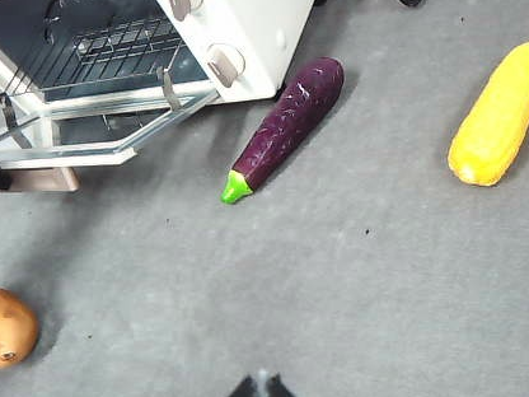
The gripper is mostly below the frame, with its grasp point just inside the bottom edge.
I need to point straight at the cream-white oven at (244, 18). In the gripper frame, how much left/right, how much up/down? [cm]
Move the gripper 1.7 cm to the left and 10.2 cm up.

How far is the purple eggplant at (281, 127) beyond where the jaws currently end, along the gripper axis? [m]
0.424 m along the approach axis.

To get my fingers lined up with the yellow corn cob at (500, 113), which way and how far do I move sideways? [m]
Estimate: 0.170 m to the right.

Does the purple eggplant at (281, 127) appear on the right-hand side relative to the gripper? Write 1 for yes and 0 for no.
1

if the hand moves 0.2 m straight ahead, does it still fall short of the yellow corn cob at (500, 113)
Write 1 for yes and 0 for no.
1

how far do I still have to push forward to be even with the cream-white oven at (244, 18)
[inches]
Close to 16.8 in.

